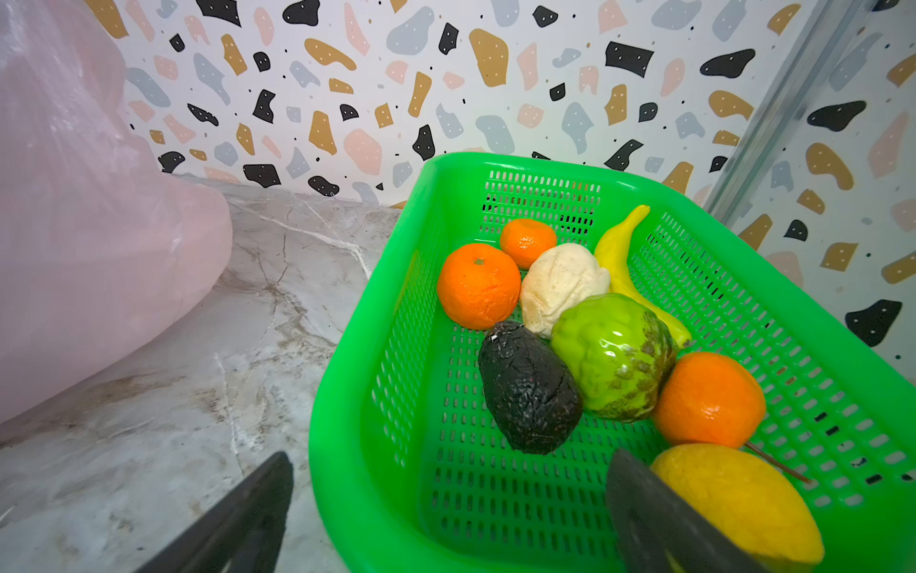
- axial distance tip to the green basket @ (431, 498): 48 mm
- TCP advance needed to reach the yellow fruit @ (723, 480): 31 mm
- lateral correction for the dark avocado: right
- planar end effector move to the green basket: 12 mm to the left, 92 mm down
- finger-to-green fruit @ (615, 347) gap: 138 mm
- left or right from the jaws to the banana: right
